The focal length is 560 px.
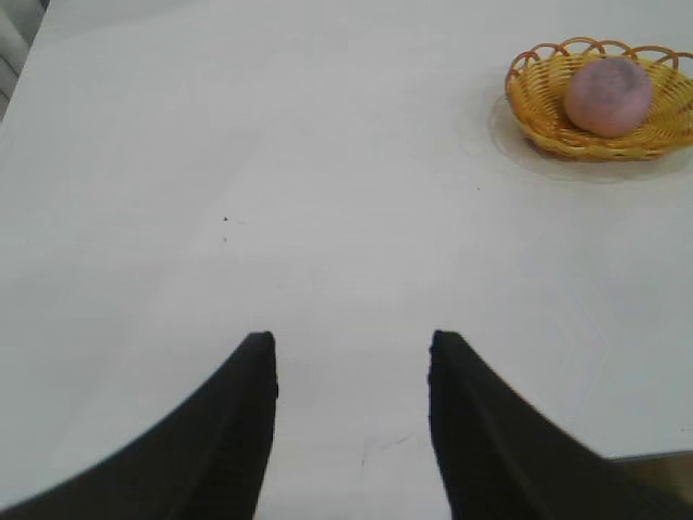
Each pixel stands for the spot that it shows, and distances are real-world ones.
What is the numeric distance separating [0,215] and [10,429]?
6.56 inches

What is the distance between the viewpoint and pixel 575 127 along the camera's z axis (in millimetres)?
461

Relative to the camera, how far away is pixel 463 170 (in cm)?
43.8

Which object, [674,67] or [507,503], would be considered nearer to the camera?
[507,503]

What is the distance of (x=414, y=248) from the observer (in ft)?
1.30

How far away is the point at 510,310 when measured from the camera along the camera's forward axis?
1.206 ft

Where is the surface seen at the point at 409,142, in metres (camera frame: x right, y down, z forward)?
(0.046, -0.084, 0.456)

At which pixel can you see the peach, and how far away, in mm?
(606, 96), 423 mm

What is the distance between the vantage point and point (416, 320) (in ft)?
1.19

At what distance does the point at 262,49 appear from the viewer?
0.52 meters

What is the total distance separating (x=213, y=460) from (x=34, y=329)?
34.0 centimetres

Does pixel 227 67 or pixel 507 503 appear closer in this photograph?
pixel 507 503

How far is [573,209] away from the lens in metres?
0.41

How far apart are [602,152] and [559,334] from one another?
0.14 meters

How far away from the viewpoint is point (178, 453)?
0.07 m

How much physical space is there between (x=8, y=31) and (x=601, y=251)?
54.6 centimetres

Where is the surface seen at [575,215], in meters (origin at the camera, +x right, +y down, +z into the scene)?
(0.163, -0.022, 0.413)

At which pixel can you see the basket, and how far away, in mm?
[541, 108], 463 mm
